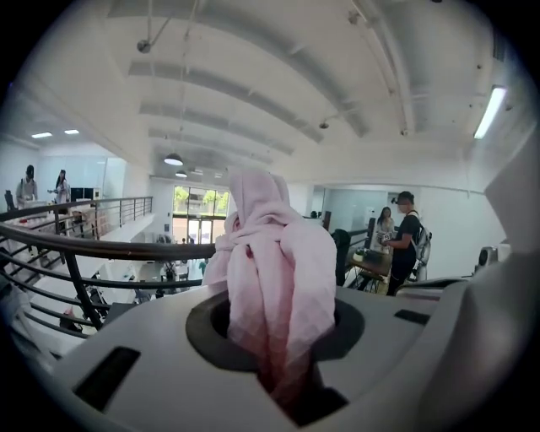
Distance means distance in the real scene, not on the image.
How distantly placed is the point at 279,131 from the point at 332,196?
3.725 metres

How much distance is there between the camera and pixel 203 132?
3.689 metres

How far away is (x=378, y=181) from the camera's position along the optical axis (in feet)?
9.449

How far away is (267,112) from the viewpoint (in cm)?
278.3

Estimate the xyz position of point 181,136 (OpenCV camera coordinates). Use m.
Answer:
(-3.320, -2.855, 3.673)

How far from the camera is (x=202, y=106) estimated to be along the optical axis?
2638 millimetres

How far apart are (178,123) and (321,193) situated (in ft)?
20.560

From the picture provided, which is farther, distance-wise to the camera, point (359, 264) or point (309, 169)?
point (309, 169)

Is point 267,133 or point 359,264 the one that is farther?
point 267,133

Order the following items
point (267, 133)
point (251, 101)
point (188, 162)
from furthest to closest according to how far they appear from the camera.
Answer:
point (188, 162)
point (267, 133)
point (251, 101)

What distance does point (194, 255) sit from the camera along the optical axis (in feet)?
1.899

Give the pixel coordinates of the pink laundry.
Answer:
(270, 254)

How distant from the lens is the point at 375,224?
2738mm

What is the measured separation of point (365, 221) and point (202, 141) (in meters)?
7.185

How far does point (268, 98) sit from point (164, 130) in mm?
3722

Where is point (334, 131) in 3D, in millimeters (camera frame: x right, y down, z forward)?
(1917, -2539, 3279)

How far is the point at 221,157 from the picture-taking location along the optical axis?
5.487 metres

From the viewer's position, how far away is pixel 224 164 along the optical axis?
5957mm
